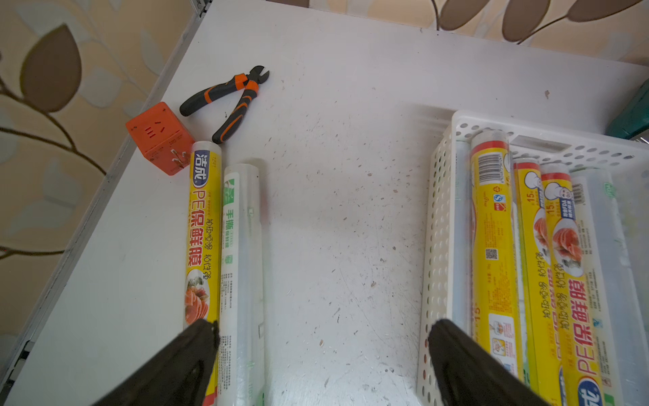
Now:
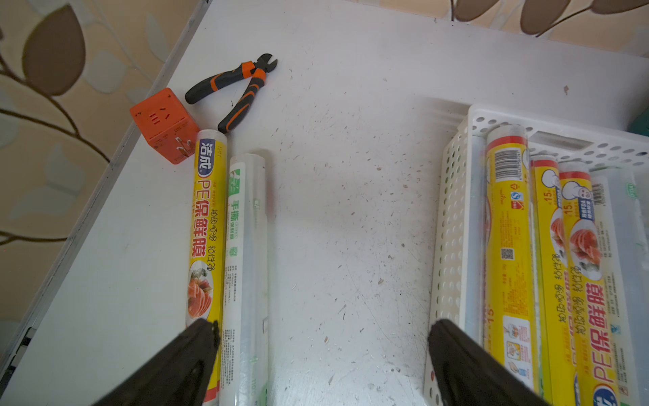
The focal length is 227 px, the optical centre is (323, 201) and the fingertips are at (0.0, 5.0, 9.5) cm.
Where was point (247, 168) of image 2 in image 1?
[241, 178]
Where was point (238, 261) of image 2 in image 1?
[234, 269]
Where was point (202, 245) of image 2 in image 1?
[198, 254]
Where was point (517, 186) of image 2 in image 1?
[499, 189]
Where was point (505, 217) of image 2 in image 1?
[488, 219]
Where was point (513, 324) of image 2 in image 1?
[498, 321]
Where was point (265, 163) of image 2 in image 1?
[258, 172]
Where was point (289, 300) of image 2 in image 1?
[284, 305]
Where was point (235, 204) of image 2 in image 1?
[230, 213]
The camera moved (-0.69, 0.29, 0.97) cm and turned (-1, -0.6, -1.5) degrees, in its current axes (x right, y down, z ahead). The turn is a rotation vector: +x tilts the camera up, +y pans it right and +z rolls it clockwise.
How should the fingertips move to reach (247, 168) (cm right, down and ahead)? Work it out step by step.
In image 1: (241, 178)
Lens distortion: small
Corrected for the turn = (241, 178) rotated by (1, 0.6, 1.5) degrees = (244, 172)
Disparity in y = 172 - 168 = 4 px, too small to triangulate
Estimated depth ≈ 28.5 cm
Right of the camera ≈ -9.6 cm
Down from the camera ≈ -3.9 cm
From the fingertips = (right, down, depth) - fingertips = (-9.6, -3.9, 28.5) - (0.0, 5.0, 9.5) = (-9.6, -8.9, 19.0) cm
Between the fingers? no
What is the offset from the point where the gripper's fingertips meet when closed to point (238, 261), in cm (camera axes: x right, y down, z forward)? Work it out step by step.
In image 1: (234, 269)
Lens distortion: small
Corrected for the turn = (234, 269) rotated by (1, 0.6, 1.5) degrees = (235, 262)
Disparity in x = 235 - 238 = -3 px, too small to triangulate
Estimated depth ≈ 25.2 cm
Right of the camera ≈ -9.5 cm
Down from the camera ≈ 6.2 cm
From the fingertips = (right, down, depth) - fingertips = (-9.5, 6.2, 25.2) - (0.0, 5.0, 9.5) = (-9.5, 1.2, 15.7) cm
Between the fingers? no
